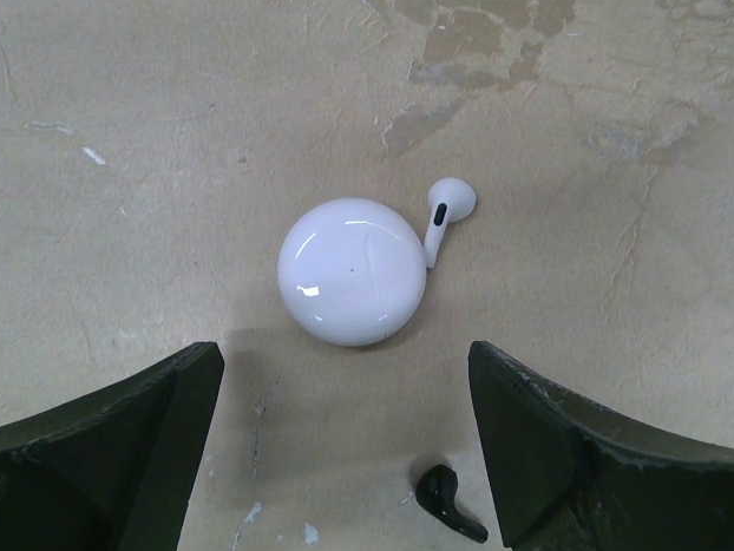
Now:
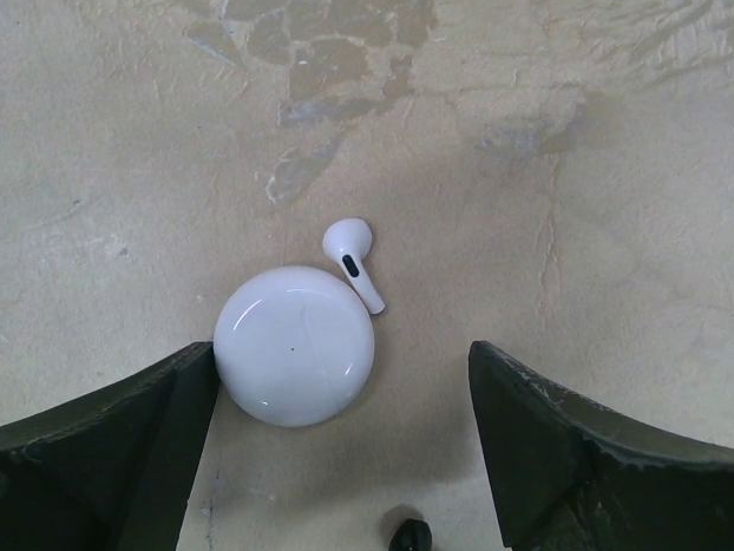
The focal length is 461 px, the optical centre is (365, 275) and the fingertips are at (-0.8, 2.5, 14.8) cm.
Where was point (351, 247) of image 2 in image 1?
[452, 204]
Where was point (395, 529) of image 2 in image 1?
[425, 471]
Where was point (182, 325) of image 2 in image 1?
[278, 237]
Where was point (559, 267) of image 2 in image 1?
[634, 271]
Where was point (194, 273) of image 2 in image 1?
[300, 193]
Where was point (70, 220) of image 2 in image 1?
[202, 120]
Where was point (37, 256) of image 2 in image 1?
[167, 146]
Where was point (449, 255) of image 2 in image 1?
[533, 235]
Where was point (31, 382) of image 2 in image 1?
[136, 256]
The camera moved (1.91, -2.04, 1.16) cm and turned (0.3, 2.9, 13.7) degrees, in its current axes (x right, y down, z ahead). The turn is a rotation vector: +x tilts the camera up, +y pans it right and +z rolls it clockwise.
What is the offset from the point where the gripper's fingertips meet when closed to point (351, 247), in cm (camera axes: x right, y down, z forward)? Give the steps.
Same point in image 1: (452, 204)
Lens distortion: small
Without the rotation = (452, 204) rotated by (-0.3, -2.9, -13.7) degrees = (409, 191)
Disparity in x = 409 - 351 = 58 px
Pixels from centre = 409 - 365 = 44 px
Depth = (focal length · move right - pixels from centre · move ahead) / disparity = (461 · 1.91 - 44 · 1.16) / 58 = (880.51 - 51.04) / 58 = 829.47 / 58 = 14.3 cm
Right of the camera = (x - centre x) · depth / focal length = (351 - 365) · 14.3 / 461 = -0.4 cm
Down from the camera = (y - centre y) · depth / focal length = (247 - 275) · 14.3 / 461 = -0.9 cm
From the fingertips = (right, down, depth) - fingertips = (-0.4, -0.9, 14.3) - (-0.8, 2.5, 14.8) = (0.4, -3.4, -0.5) cm
Between the fingers? no
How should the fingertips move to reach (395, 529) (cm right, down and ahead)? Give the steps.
Same point in image 1: (425, 471)
Lens distortion: small
Without the rotation = (425, 471) rotated by (-0.3, -2.9, -13.7) degrees = (446, 455)
Disparity in y = 455 - 529 = -74 px
Pixels from centre = 455 - 275 = 180 px
Depth = (focal length · move down - pixels from centre · move ahead) / disparity = (461 · (-2.04) - 180 · 1.16) / (-74) = (-940.44 - 208.8) / (-74) = -1149.24 / (-74) = 15.5 cm
Right of the camera = (x - centre x) · depth / focal length = (395 - 365) · 15.5 / 461 = 1.0 cm
Down from the camera = (y - centre y) · depth / focal length = (529 - 275) · 15.5 / 461 = 8.5 cm
From the fingertips = (right, down, depth) - fingertips = (1.0, 8.5, 15.5) - (-0.8, 2.5, 14.8) = (1.8, 6.0, 0.7) cm
Between the fingers? no
